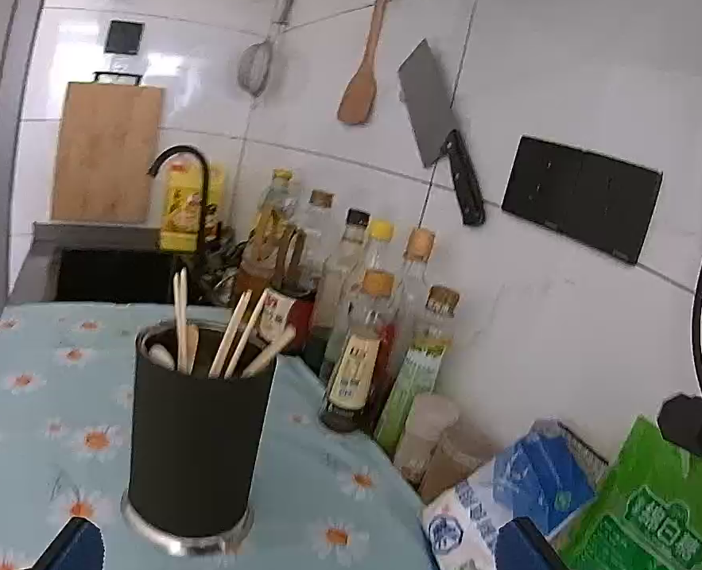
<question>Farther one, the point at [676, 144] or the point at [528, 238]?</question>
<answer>the point at [528, 238]</answer>
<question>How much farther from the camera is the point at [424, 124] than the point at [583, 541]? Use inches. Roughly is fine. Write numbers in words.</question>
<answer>twelve inches</answer>
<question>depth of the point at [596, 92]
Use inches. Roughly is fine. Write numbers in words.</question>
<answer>seventeen inches</answer>
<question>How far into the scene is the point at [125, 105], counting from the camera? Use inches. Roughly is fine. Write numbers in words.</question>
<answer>forty-three inches</answer>
